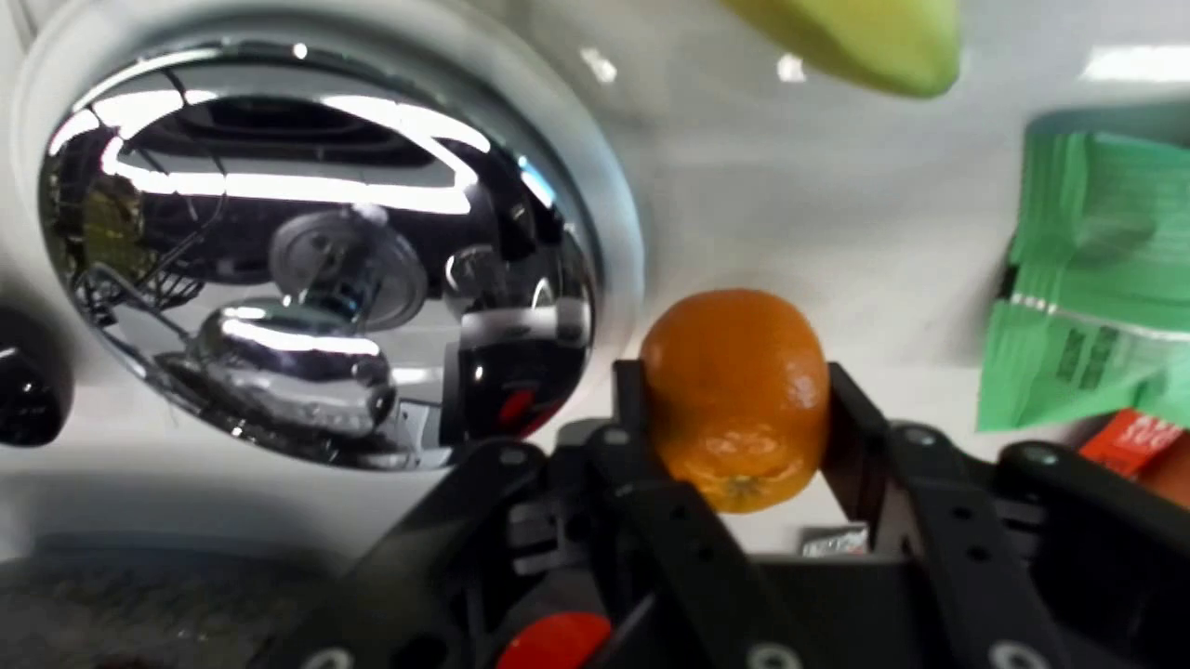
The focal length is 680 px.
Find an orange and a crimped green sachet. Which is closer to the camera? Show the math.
Orange: pixel (733, 409), depth ~ 14.0 cm
Crimped green sachet: pixel (1097, 268), depth ~ 16.3 cm
Compare the depths: 14.0 < 16.3
Closer to the camera: orange
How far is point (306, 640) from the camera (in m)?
0.080
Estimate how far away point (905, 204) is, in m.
0.172
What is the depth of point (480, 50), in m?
0.129
